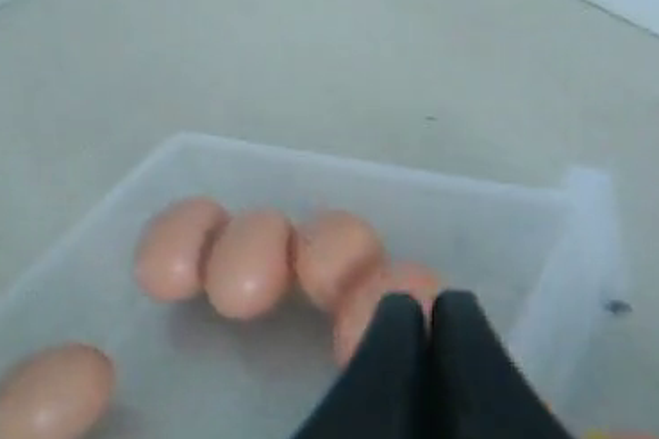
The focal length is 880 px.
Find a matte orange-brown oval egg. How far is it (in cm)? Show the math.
Pixel: (249, 277)
Endpoints: (208, 264), (290, 264)
Size in the image = 290 - 208 = 82 px
Actual size ≈ 3.8 cm
Depth = focal length * actual size / size in the image = 880 * 3.8 / 82 = 40.8 cm
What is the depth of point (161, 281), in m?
0.42
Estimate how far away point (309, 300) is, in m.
0.44
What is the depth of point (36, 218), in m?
0.55
